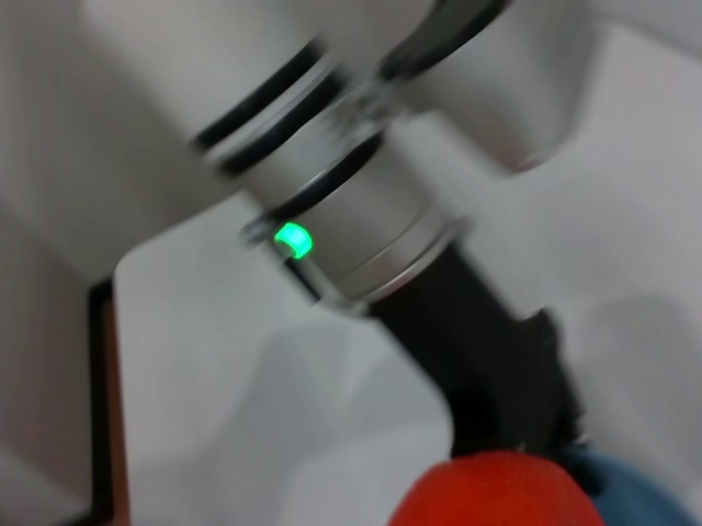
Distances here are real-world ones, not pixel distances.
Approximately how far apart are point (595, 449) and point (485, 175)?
0.812ft

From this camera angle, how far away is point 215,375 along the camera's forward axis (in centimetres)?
49.5

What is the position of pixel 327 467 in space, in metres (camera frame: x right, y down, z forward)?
(-0.019, 0.124, 0.408)

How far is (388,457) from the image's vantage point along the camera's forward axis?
0.40 m

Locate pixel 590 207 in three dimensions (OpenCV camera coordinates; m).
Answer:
(0.163, -0.040, 0.470)

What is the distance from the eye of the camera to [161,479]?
1.483 ft

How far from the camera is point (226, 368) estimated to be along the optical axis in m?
0.50

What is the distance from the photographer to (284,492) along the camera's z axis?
0.41 m

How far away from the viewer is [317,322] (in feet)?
1.61

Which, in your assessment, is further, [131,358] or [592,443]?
[131,358]

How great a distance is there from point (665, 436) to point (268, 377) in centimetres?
25.7

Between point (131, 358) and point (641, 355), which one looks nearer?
point (641, 355)

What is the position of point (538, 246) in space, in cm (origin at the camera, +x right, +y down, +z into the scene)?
(12.5, -1.3, 46.4)

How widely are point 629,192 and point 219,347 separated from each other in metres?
0.32

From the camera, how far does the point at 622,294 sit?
1.357 feet

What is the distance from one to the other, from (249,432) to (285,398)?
3.2 centimetres

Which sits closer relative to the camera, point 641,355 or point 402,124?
point 641,355

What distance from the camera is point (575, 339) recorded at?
1.328ft

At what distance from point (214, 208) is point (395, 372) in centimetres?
29.4

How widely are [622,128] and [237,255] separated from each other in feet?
1.08

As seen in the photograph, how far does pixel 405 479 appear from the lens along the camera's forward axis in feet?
1.26
